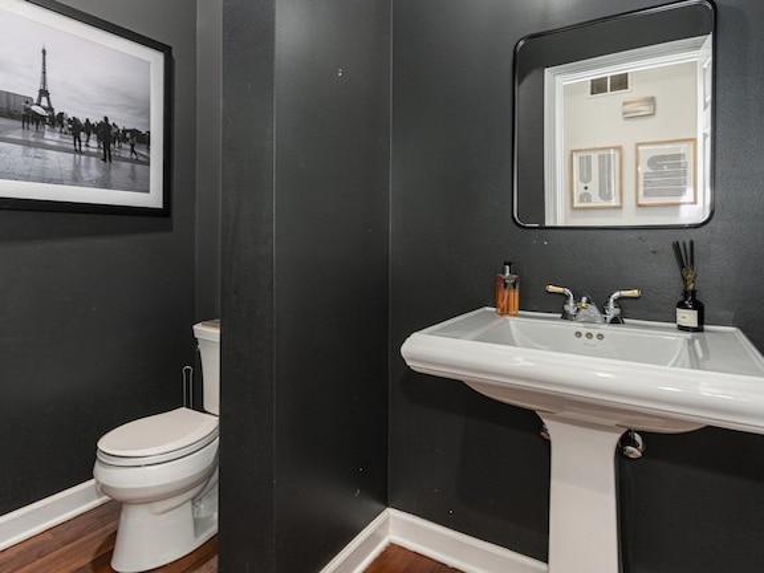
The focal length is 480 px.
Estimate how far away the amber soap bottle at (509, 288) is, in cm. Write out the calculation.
Edges: (507, 261), (507, 315)
Real size ~ 17.0 cm
Size in pixels = 315 - 261 = 54 px
Depth = focal length * real size / size in pixels = 480 * 17.0 / 54 = 151.1 cm
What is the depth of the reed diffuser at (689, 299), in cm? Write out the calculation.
Edges: (686, 240), (690, 331)
Real size ~ 24.4 cm
Size in pixels = sqrt((690 - 686)**2 + (331 - 240)**2) = 91 px
Depth = focal length * real size / size in pixels = 480 * 24.4 / 91 = 128.7 cm
